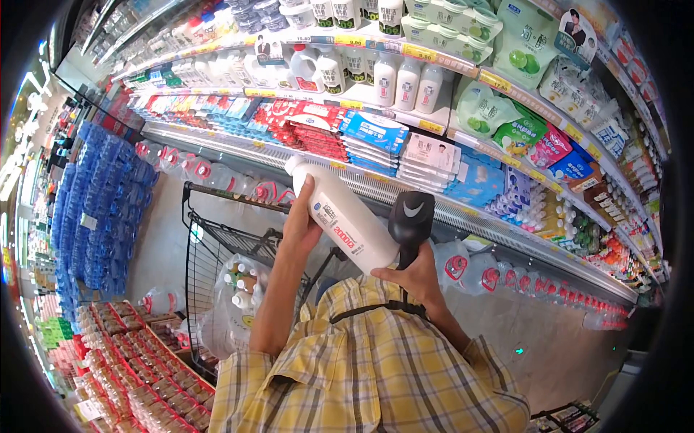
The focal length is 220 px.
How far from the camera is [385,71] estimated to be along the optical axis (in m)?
0.582

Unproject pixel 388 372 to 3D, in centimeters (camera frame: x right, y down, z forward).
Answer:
(6.3, 20.9, 22.5)

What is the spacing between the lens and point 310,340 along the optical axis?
0.325 metres

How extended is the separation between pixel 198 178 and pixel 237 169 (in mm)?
327

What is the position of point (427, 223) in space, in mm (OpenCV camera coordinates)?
(134, 20, 324)

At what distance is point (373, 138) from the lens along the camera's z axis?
2.592ft

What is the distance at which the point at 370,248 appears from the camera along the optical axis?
1.156ft

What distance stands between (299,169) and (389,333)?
319 mm

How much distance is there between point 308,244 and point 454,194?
846mm

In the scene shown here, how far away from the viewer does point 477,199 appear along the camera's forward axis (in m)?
0.917

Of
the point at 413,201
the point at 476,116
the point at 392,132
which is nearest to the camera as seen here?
the point at 413,201

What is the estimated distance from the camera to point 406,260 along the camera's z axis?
34.3 cm

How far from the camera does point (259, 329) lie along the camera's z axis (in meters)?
0.352

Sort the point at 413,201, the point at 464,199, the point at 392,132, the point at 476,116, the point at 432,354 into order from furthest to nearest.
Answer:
the point at 464,199 > the point at 392,132 > the point at 476,116 > the point at 413,201 > the point at 432,354

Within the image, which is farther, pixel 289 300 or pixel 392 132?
pixel 392 132

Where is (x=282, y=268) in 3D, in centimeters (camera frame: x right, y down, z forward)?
(-9.7, 10.1, 36.4)

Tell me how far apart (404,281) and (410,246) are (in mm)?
58

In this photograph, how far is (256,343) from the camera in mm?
342

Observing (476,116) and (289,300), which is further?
(476,116)

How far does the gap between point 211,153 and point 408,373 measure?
1690 mm

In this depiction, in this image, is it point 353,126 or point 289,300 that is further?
point 353,126

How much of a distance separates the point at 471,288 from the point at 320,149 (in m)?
1.108

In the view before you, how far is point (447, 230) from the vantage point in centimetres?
105.1
